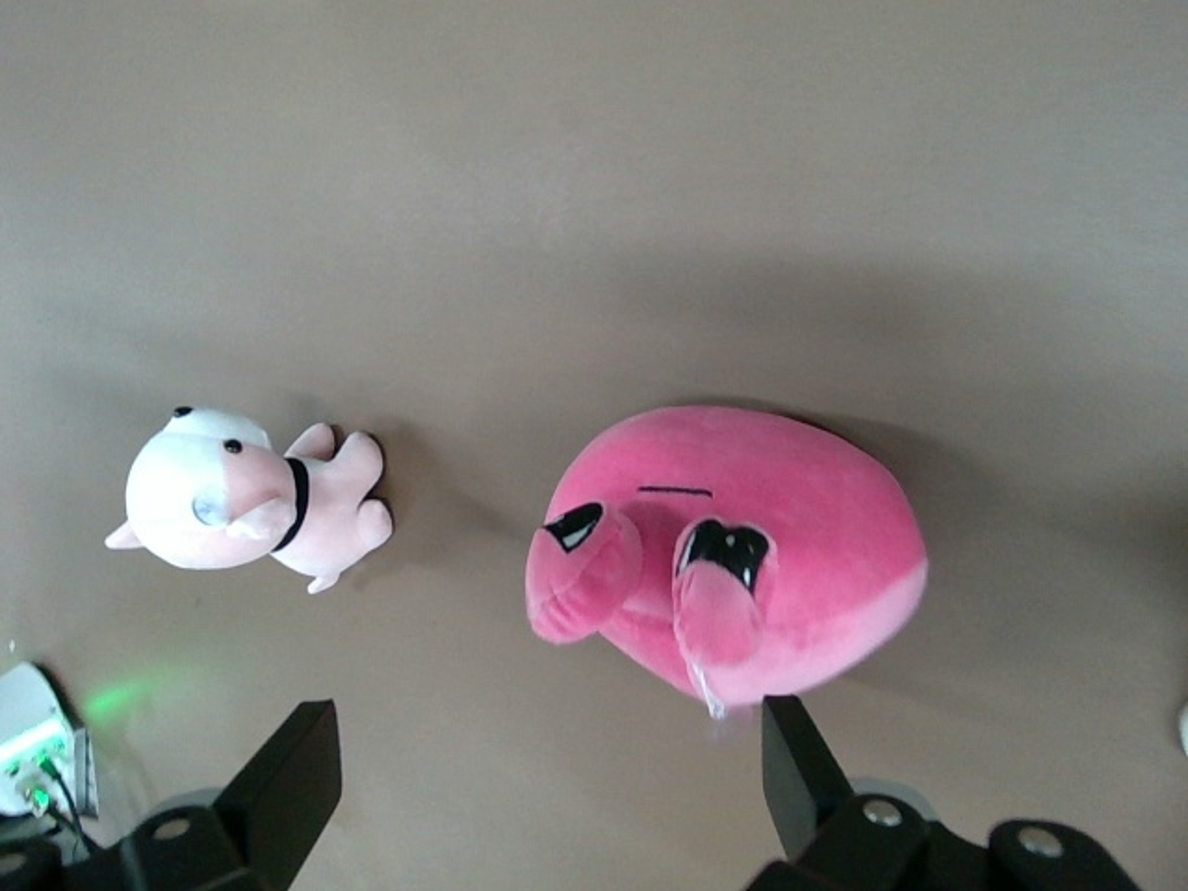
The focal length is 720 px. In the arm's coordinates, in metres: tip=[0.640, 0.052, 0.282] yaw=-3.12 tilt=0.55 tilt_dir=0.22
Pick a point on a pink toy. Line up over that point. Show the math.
Pink toy: pixel (743, 557)
Where the gripper would land: (719, 561)
Gap right in the image: about 0.005 m
Gap up in the image: about 0.000 m
Image right, in the arm's axes = (cos(yaw), sin(yaw)) = (cos(-3.12), sin(-3.12)) = (-1.000, -0.022)
Image up, in the arm's axes = (-sin(yaw), cos(yaw)) = (0.022, -1.000)
Move = gap right * image right + gap up * image up = 0.005 * (-1.000, -0.022) + 0.000 * (0.022, -1.000) = (-0.005, 0.000) m
Goal = tip + move = (0.640, 0.052) + (-0.005, 0.000) = (0.635, 0.052) m
Length of the move = sqrt((-0.005)^2 + 0.000^2) = 0.005 m
Lined up before the move (within 0.02 m)? 0.005 < 0.02, so yes
